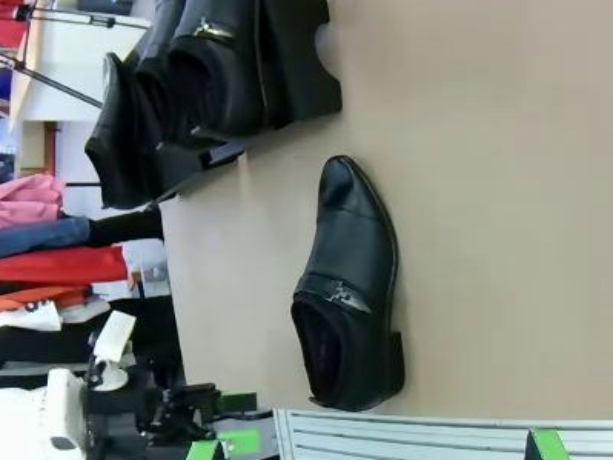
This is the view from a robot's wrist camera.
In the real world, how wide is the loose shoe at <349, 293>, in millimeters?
102mm.
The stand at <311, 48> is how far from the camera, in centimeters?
60.7cm.
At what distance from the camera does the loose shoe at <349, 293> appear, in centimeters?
55.2cm.
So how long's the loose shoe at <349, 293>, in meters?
0.271m.
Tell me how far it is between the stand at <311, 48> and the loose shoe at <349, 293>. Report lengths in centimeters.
29.2cm.
